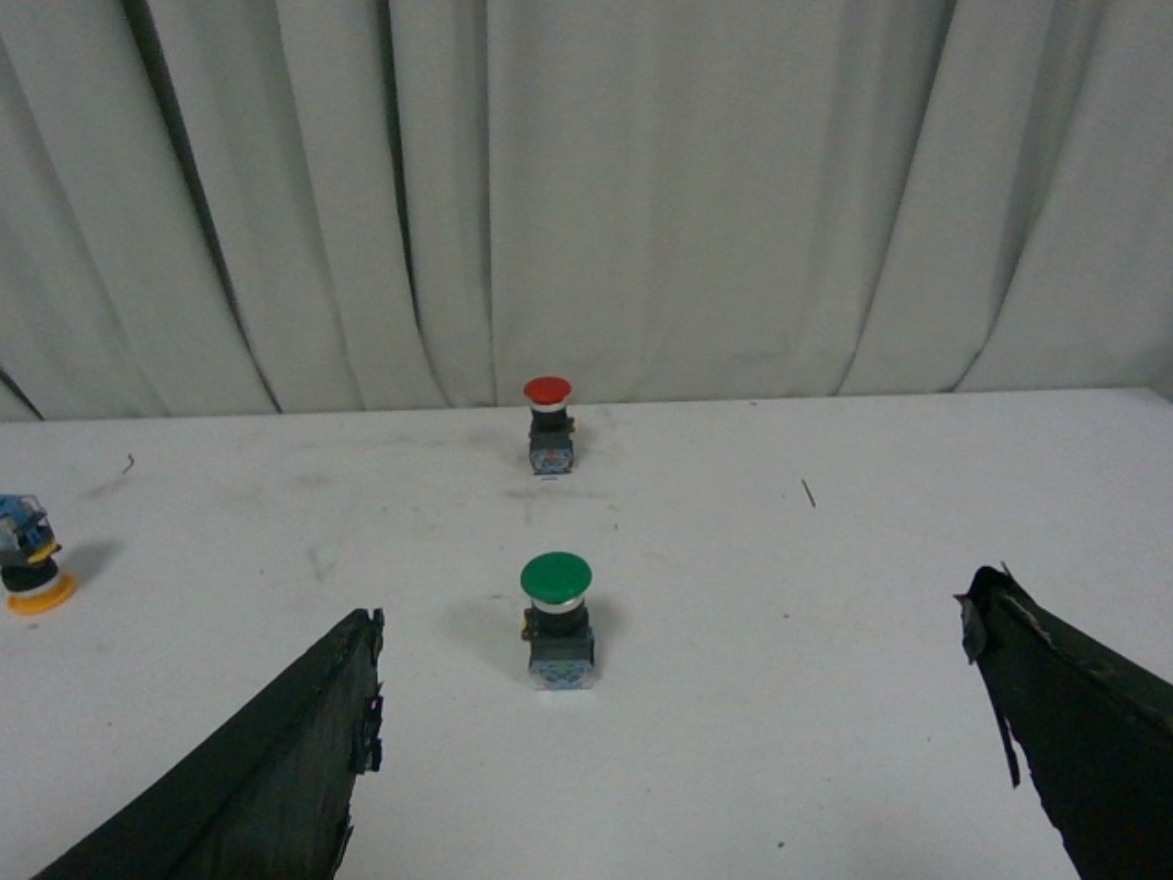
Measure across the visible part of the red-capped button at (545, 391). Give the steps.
Physical size ≈ 3.6 cm
Opposite edges: (525, 391), (570, 391)
Apparent size = 570 − 525 = 45 px
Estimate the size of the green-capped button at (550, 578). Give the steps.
Physical size ≈ 3.7 cm
Opposite edges: (521, 578), (591, 578)
Apparent size = 591 − 521 = 70 px
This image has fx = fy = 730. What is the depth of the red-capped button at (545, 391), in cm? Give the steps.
Distance from the camera = focal length × physical size ÷ apparent size = 730 × 3.6 ÷ 45 = 58.4 cm
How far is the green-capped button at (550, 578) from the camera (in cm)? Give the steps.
Distance from the camera = focal length × physical size ÷ apparent size = 730 × 3.7 ÷ 70 = 38.6 cm
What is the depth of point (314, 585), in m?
0.504
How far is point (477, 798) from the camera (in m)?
0.363
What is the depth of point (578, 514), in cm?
56.5
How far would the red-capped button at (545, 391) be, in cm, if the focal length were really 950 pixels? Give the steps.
Distance from the camera = focal length × physical size ÷ apparent size = 950 × 3.6 ÷ 45 = 76.0 cm
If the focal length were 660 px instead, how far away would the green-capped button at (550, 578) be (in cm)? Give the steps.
Distance from the camera = focal length × physical size ÷ apparent size = 660 × 3.7 ÷ 70 = 34.9 cm
